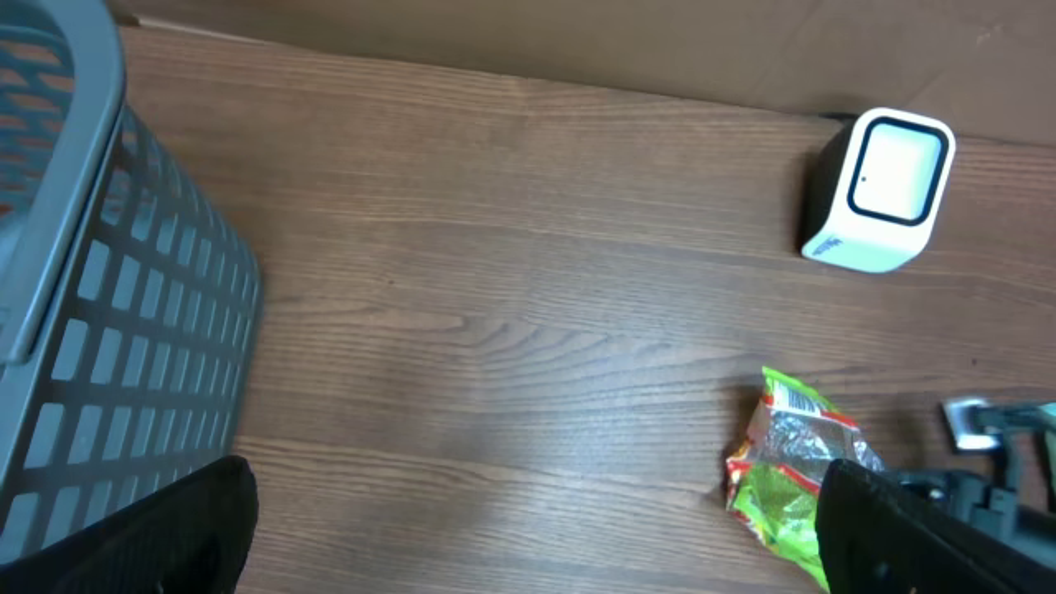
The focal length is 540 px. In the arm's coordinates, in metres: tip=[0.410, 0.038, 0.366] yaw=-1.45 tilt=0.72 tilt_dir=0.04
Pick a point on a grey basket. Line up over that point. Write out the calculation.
Grey basket: pixel (129, 278)
Where the gripper would land: (495, 452)
Error right in the picture ~ -0.195 m
Error up in the picture ~ 0.087 m
Picture right, in the arm's axes = (cos(yaw), sin(yaw)) = (cos(-1.45), sin(-1.45)) = (0.121, -0.993)
Picture up, in the arm's axes = (-sin(yaw), cos(yaw)) = (0.993, 0.121)
Move = error right * picture right + error up * picture up = -0.195 * (0.121, -0.993) + 0.087 * (0.993, 0.121) = (0.063, 0.204) m
Target = tip + move = (0.410, 0.038) + (0.063, 0.204) = (0.473, 0.242) m
Distance to move = sqrt(0.063**2 + 0.204**2) = 0.214 m
Already lined up (within 0.02 m)? 0.214 >= 0.02, so no
